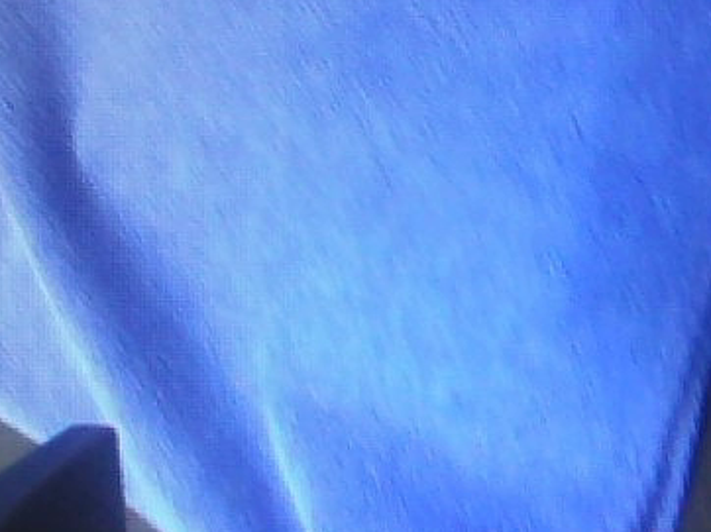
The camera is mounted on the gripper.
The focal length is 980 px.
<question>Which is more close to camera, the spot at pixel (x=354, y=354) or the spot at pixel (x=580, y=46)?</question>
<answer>the spot at pixel (x=580, y=46)</answer>
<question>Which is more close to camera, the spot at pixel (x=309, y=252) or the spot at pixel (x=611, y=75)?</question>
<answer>the spot at pixel (x=611, y=75)</answer>
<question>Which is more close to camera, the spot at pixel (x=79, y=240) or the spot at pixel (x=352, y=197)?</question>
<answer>the spot at pixel (x=352, y=197)</answer>
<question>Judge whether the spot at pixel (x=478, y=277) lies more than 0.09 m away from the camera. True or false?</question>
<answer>true</answer>
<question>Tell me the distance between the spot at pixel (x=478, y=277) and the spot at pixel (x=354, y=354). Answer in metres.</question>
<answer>0.037 m</answer>
